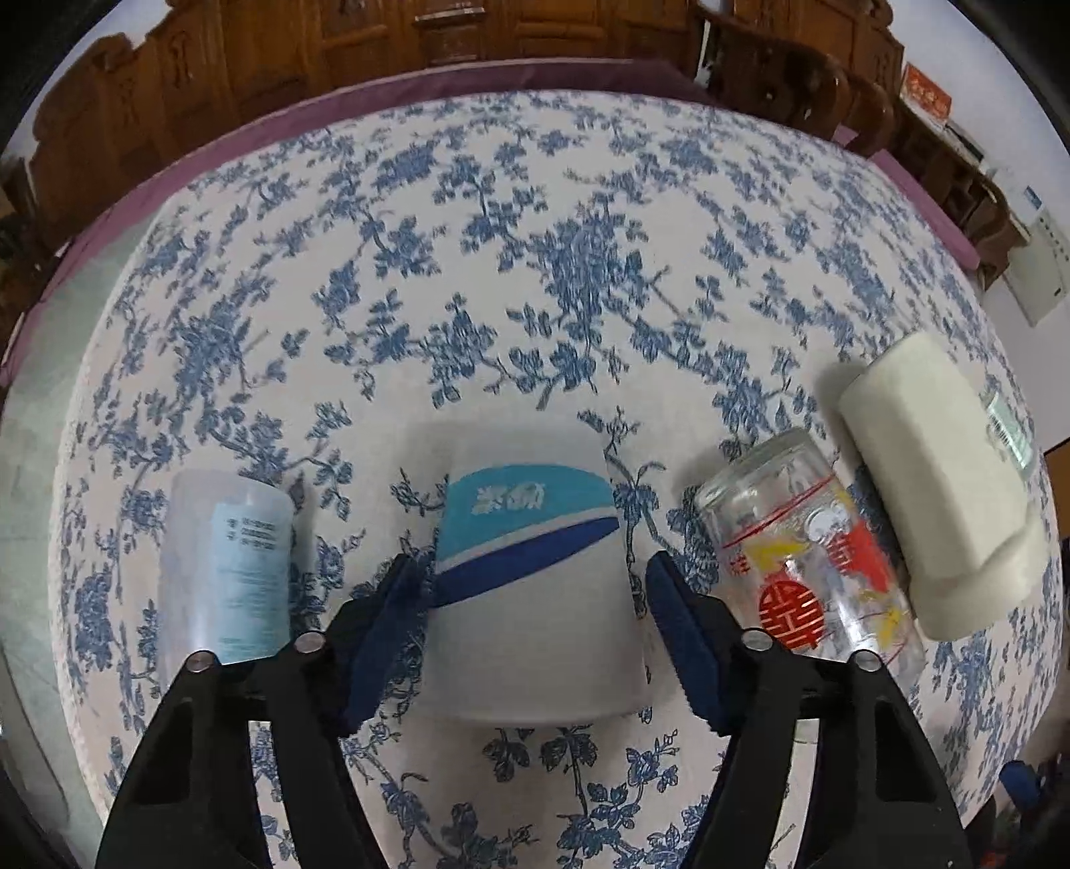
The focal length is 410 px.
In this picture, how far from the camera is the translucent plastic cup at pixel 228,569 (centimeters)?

10.3 cm

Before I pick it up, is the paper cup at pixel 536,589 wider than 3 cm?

yep

